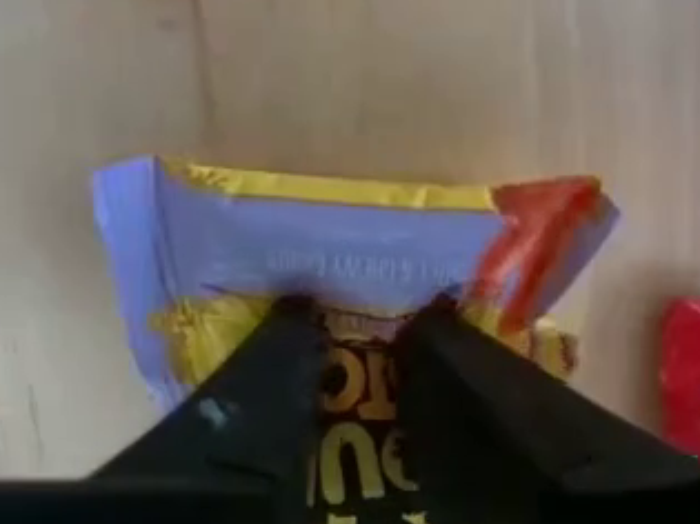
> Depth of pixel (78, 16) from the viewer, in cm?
7.6 cm
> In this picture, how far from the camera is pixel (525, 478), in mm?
68 mm
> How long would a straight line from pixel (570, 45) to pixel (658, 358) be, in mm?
48 mm
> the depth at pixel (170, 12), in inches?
3.0 in
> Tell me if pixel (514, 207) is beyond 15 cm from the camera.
no
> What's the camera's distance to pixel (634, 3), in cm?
8.3 cm
